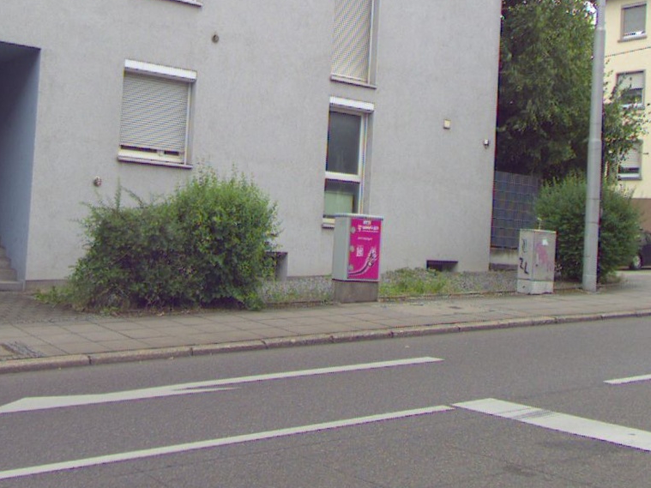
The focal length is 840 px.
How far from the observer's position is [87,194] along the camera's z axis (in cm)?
1317

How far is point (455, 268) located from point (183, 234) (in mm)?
8427

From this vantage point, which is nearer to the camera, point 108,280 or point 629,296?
point 108,280

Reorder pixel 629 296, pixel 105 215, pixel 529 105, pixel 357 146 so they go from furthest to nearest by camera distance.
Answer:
pixel 529 105, pixel 357 146, pixel 629 296, pixel 105 215

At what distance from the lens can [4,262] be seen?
12838 millimetres

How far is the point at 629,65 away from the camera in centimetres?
3899

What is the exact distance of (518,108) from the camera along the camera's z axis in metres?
20.4

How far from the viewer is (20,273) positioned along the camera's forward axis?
1250 cm

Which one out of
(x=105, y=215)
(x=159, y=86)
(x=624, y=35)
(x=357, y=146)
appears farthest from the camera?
(x=624, y=35)

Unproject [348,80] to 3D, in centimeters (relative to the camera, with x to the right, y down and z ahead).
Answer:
(41, -310, 1678)

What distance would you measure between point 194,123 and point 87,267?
4271 millimetres

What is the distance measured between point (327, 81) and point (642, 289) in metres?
6.73

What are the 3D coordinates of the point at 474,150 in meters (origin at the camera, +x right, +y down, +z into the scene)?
(3.17, -1.99, 19.34)

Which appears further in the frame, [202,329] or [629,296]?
[629,296]

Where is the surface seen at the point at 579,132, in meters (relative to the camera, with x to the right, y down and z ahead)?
(5.74, -2.52, 20.88)

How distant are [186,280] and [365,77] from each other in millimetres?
7356

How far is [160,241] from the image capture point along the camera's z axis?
11104 millimetres

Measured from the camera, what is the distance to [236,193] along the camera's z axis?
38.7ft

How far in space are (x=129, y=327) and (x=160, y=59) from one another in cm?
593

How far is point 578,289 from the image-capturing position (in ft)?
52.4

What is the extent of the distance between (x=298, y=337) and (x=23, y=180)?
17.4 feet

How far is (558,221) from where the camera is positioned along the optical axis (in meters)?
18.0

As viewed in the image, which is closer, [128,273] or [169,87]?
[128,273]
